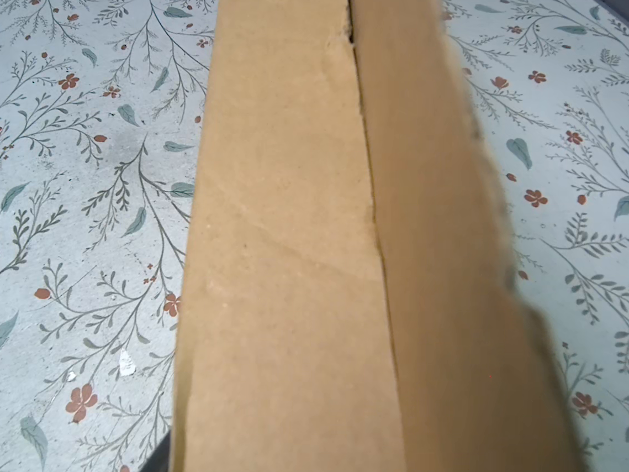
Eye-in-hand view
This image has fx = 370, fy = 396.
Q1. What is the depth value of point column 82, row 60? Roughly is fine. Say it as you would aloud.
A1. thirty-five centimetres

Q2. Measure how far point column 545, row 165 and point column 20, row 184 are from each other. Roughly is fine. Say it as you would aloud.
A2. forty-three centimetres

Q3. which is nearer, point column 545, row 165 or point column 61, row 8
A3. point column 545, row 165

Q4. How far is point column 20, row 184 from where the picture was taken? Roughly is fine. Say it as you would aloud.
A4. twenty-eight centimetres

